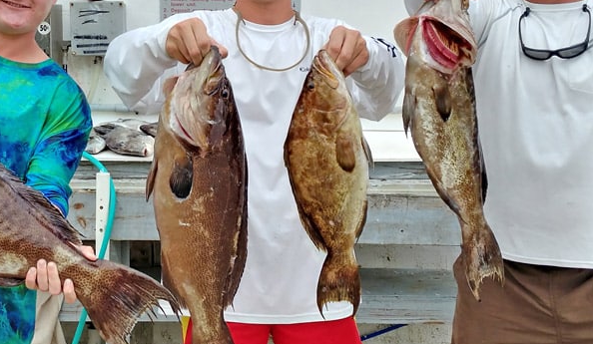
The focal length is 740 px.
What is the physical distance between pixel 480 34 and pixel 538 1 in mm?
269

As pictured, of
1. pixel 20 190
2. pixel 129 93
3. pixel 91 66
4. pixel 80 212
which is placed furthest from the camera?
pixel 91 66

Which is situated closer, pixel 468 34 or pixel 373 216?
pixel 468 34

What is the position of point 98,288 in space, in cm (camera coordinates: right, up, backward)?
(-59, -35, -219)

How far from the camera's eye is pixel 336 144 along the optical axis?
2.39 m

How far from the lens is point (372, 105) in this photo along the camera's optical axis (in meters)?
3.04

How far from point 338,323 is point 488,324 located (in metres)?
0.59

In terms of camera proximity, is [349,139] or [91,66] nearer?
[349,139]

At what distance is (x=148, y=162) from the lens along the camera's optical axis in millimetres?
4310

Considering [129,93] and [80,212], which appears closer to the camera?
[129,93]

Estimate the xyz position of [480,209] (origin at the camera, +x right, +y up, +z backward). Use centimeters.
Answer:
(62, -13, -252)

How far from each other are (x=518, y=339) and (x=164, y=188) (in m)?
1.57

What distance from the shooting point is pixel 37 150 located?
94.9 inches

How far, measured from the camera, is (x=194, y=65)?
7.61 ft

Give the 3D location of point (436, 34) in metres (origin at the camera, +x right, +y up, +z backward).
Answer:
(0.45, 0.44, -2.36)

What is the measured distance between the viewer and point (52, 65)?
252cm

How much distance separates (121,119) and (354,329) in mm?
2724

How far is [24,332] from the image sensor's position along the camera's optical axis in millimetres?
2482

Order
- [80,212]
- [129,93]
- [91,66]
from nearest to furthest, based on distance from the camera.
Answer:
[129,93] → [80,212] → [91,66]

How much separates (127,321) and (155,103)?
45.5 inches

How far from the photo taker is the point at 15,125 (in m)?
2.37

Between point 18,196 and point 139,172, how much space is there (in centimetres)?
217

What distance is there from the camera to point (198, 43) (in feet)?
7.62
